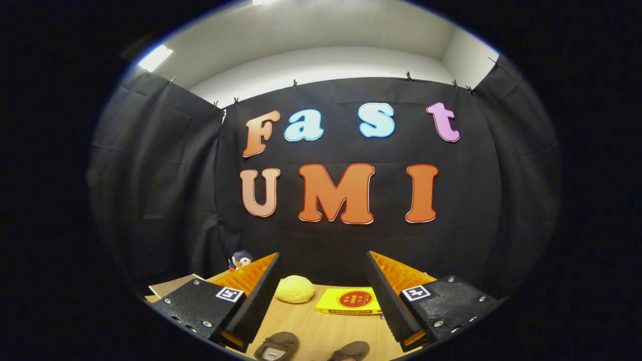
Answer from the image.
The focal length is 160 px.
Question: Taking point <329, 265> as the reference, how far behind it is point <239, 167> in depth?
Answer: roughly 237 millimetres

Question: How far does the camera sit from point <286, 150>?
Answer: roughly 920 millimetres

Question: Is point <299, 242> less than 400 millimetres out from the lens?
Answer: no

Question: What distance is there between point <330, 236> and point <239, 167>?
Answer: roughly 781 millimetres

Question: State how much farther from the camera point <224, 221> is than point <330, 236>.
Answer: roughly 230 millimetres

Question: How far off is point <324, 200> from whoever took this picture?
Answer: roughly 819 millimetres

